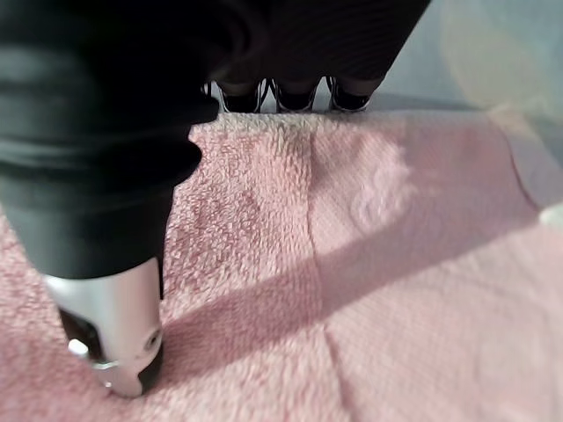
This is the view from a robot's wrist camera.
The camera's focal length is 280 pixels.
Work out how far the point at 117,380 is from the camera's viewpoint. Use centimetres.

10.1cm.

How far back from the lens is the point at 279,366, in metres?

0.112m.

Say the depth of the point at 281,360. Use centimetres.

11.3cm.

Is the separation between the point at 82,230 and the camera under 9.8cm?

Yes.

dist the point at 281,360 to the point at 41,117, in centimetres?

11.5cm.

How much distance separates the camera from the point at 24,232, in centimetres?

9.4cm.

